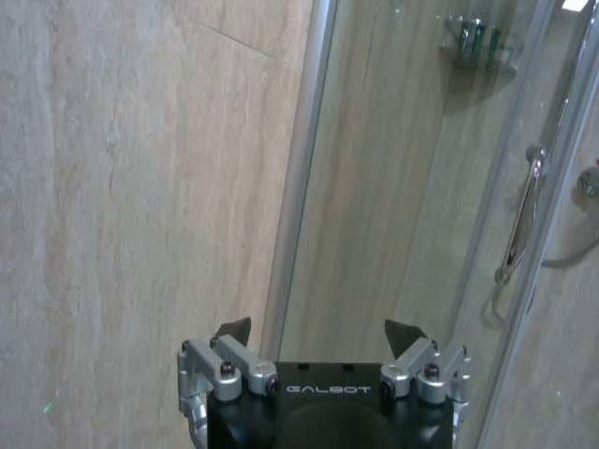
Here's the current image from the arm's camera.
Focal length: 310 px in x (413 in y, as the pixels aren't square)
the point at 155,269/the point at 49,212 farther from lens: The point at 155,269
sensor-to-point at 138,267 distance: 19.5 in
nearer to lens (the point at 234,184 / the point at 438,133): The point at 438,133
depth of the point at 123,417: 21.4 in
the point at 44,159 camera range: 15.0 in
